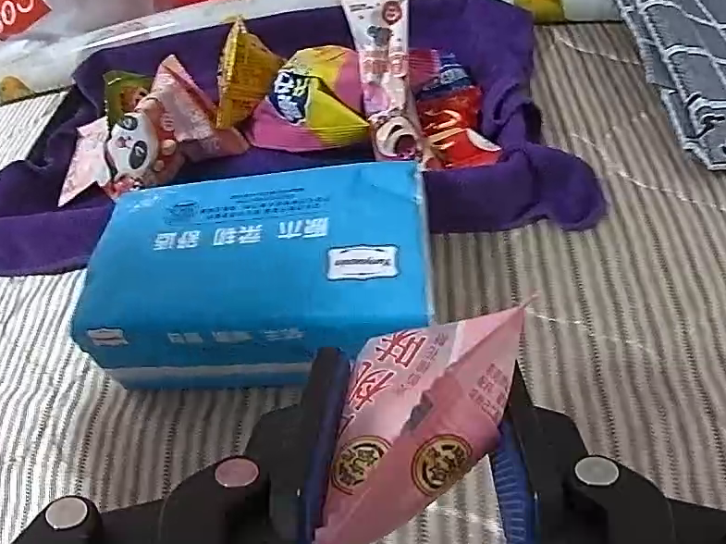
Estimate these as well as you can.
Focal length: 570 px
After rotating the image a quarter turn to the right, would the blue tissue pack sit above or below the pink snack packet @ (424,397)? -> above
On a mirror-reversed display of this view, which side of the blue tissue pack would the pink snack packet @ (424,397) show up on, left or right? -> left
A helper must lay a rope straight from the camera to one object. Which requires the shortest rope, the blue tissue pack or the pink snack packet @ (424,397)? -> the pink snack packet
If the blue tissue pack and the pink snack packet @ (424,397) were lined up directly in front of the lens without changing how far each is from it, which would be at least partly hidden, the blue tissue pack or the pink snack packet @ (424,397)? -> the blue tissue pack
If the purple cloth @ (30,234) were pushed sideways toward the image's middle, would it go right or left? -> right
